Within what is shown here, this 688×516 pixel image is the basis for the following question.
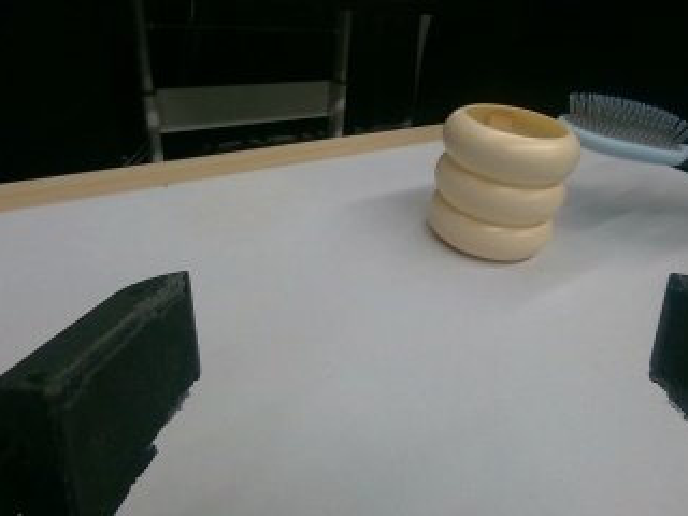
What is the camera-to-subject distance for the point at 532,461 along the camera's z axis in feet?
0.69

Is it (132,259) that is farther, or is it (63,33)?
(63,33)

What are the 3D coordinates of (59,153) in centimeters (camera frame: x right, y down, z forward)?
(-78.3, -28.9, 134.3)

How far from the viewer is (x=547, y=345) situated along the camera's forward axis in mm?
281

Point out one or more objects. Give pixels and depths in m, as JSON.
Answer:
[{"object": "cream ringed cup", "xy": [510, 177], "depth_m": 0.312}, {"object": "light blue hairbrush", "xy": [624, 121], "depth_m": 0.391}]

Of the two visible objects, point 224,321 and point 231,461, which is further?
point 224,321

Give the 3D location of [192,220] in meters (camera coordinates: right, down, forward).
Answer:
(-0.115, -0.029, 0.368)

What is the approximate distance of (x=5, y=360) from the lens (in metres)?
0.24

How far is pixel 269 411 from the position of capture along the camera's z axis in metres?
0.23

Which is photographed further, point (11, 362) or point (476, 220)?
point (476, 220)

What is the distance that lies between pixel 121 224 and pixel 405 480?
271mm

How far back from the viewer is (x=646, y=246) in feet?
1.32

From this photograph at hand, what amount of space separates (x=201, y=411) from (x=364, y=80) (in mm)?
2287

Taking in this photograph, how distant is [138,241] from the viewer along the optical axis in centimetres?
33.7

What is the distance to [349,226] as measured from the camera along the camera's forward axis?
38.1 cm

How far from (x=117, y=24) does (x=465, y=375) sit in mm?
1558

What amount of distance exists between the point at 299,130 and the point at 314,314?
177.4 cm

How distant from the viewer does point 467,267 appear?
346mm
